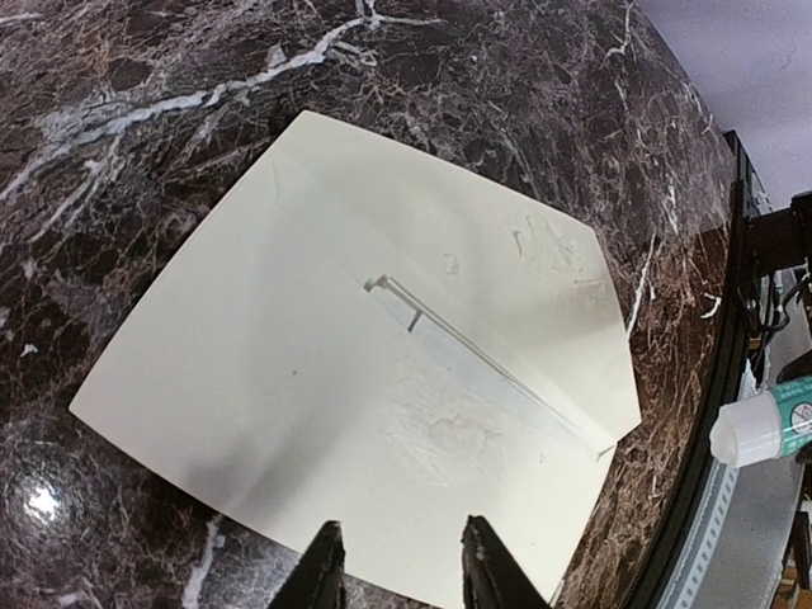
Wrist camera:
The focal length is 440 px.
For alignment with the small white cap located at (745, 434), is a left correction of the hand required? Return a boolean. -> False
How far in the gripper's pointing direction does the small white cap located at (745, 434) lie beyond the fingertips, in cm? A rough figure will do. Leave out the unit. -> 1
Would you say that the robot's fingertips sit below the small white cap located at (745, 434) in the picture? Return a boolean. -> True
